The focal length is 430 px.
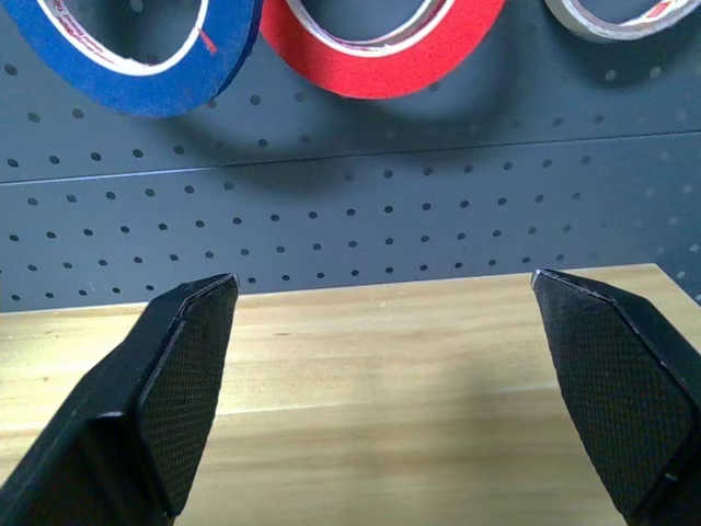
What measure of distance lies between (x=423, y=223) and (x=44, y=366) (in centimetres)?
25.7

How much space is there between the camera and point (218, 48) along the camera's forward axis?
154 millimetres

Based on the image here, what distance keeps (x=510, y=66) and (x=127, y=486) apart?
0.23 metres

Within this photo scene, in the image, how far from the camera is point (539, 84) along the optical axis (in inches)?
8.75

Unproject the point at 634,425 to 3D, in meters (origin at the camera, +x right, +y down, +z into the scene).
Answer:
(0.046, 0.026, 0.068)

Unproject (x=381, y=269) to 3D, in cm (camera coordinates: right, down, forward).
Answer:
(2.6, 0.4, 30.0)

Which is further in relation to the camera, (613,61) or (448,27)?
(613,61)

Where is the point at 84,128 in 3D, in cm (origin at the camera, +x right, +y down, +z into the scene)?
(-14.0, -7.3, 23.1)

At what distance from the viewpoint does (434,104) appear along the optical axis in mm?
229

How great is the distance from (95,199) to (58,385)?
11.3 cm

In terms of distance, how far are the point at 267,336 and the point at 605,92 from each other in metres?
0.24

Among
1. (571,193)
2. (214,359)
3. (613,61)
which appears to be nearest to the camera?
(214,359)

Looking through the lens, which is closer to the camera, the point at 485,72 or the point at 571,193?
the point at 485,72

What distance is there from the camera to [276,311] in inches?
11.56

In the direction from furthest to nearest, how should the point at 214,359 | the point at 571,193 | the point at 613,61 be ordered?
the point at 571,193 → the point at 613,61 → the point at 214,359

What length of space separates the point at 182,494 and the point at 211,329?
29 millimetres

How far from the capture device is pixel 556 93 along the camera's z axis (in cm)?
22.6

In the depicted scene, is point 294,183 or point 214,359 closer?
point 214,359

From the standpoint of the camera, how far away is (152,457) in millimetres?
61

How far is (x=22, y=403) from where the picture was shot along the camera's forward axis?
246 mm

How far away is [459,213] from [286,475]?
0.595ft

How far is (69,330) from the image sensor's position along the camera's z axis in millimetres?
295

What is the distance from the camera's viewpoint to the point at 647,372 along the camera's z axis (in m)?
0.07
